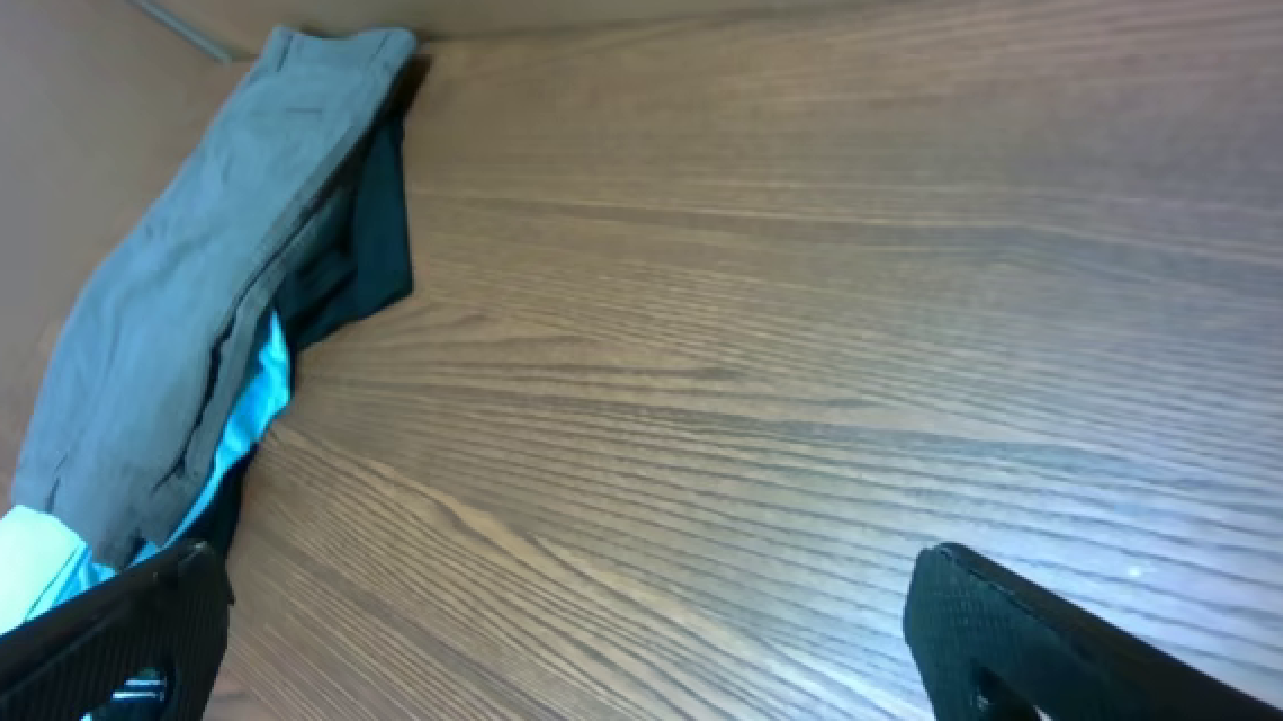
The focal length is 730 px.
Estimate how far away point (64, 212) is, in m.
0.87
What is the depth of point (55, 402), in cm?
71.6
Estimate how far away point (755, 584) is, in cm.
34.1
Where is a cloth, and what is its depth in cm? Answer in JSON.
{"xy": [237, 235], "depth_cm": 61.3}
